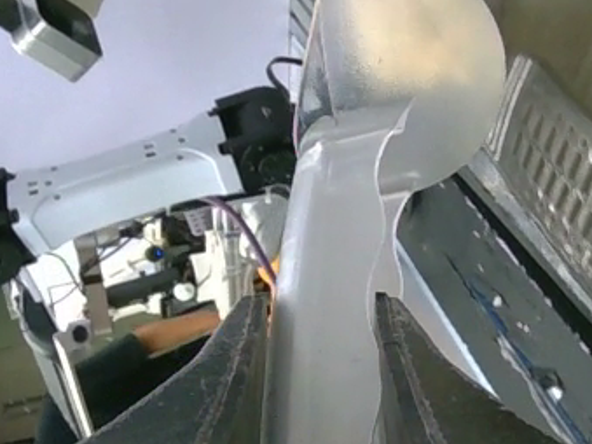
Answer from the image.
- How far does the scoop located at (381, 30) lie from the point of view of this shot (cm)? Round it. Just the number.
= 17
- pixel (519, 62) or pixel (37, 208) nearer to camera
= pixel (519, 62)
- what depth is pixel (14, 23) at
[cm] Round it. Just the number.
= 38
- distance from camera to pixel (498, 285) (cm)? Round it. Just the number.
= 54
